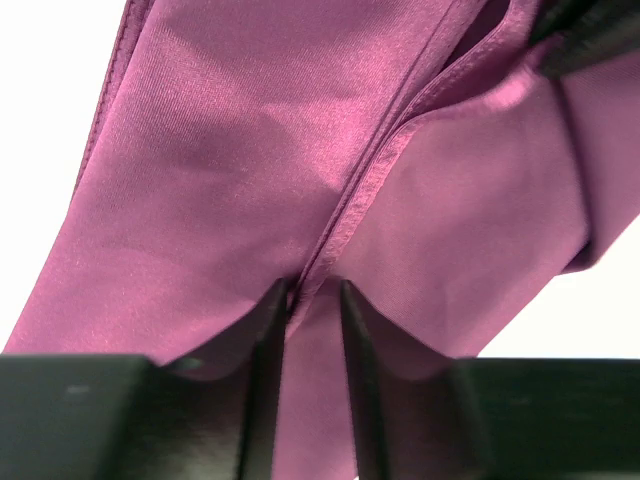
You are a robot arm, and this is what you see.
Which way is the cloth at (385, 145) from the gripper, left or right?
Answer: right
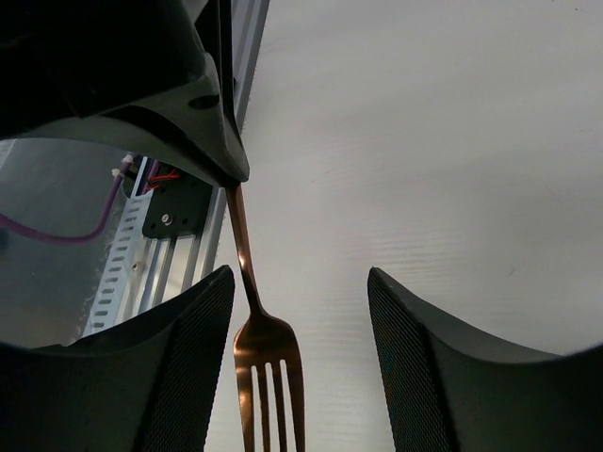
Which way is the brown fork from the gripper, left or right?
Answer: left
